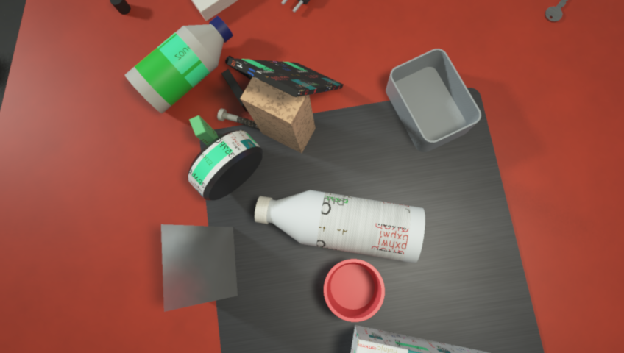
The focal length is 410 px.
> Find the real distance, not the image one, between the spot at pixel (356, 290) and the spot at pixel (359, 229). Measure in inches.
3
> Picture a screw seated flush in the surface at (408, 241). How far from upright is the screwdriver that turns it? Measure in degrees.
19
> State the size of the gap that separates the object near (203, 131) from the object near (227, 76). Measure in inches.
2
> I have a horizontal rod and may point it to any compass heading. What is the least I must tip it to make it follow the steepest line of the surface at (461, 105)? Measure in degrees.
89
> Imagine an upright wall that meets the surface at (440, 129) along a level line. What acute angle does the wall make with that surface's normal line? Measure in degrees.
0
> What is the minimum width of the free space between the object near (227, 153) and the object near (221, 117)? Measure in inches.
1
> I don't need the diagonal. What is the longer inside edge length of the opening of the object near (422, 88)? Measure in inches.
4
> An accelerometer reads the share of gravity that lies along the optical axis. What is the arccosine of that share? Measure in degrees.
11
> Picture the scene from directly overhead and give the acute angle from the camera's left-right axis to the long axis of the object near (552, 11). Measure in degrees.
59
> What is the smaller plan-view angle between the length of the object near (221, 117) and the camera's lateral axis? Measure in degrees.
17
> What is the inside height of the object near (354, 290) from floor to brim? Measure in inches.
2
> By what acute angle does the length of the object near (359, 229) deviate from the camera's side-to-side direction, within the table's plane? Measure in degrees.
10
